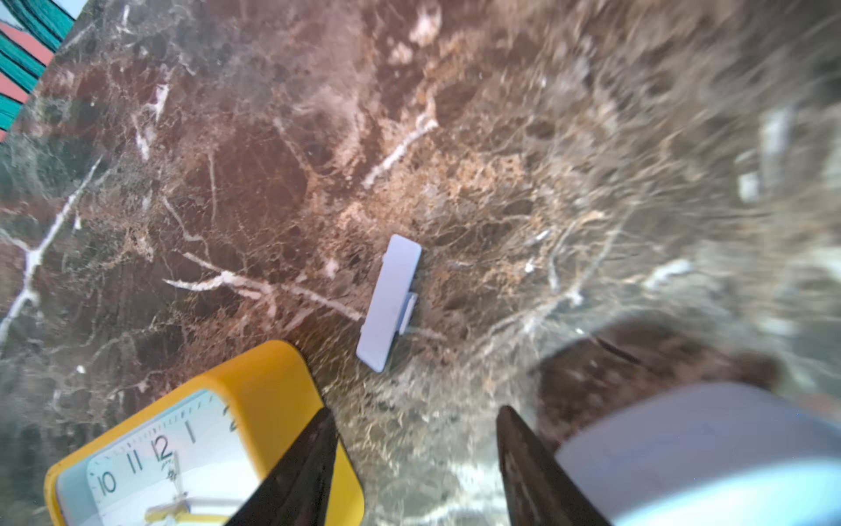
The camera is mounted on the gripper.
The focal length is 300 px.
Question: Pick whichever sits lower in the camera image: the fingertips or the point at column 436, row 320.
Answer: The fingertips.

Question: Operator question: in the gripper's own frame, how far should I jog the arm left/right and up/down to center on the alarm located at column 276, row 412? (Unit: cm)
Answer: 5.8 cm to the left, 2.5 cm down.

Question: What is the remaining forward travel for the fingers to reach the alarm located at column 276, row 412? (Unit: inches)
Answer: About 0.9 in.

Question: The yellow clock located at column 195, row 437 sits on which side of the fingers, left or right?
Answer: Left.

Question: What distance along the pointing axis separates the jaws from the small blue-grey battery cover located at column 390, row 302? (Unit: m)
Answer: About 0.051 m.

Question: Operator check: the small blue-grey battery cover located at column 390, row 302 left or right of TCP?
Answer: Left.

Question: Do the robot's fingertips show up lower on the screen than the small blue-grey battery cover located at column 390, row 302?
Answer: Yes.

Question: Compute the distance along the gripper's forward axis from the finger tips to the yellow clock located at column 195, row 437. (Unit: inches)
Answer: About 0.6 in.

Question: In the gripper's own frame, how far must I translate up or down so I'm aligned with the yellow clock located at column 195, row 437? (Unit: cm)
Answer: 3.2 cm down.

